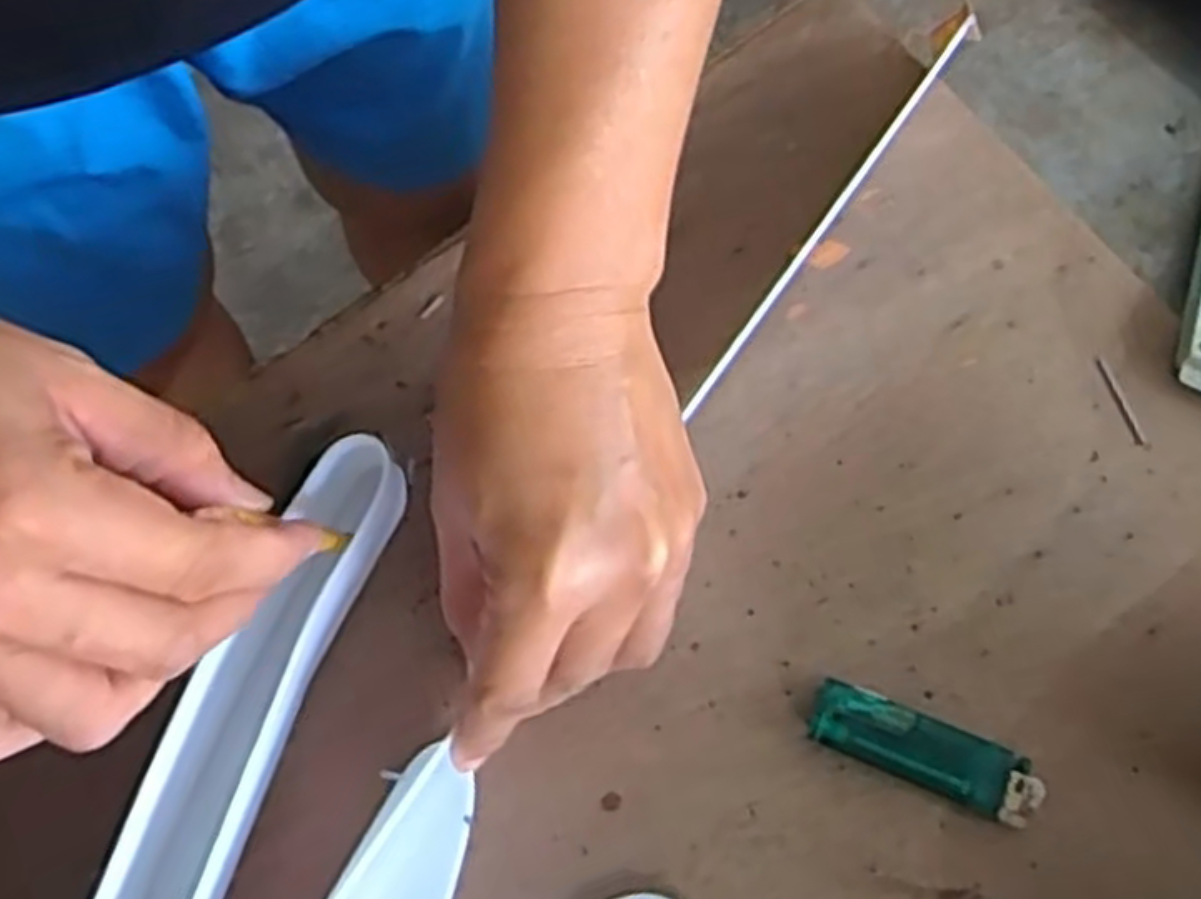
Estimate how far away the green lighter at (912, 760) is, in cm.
39.3
